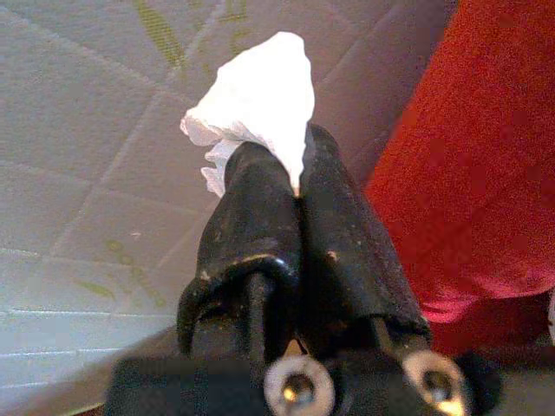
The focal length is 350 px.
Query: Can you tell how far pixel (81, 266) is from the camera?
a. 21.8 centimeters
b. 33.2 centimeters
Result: b. 33.2 centimeters
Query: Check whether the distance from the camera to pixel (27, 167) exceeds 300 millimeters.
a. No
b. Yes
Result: a. No
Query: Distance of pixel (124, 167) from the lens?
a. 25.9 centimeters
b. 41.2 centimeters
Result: a. 25.9 centimeters
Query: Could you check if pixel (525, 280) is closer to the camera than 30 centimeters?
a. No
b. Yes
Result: b. Yes
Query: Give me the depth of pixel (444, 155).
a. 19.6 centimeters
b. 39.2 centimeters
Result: a. 19.6 centimeters
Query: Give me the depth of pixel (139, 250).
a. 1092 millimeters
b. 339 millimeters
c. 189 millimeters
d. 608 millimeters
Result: b. 339 millimeters
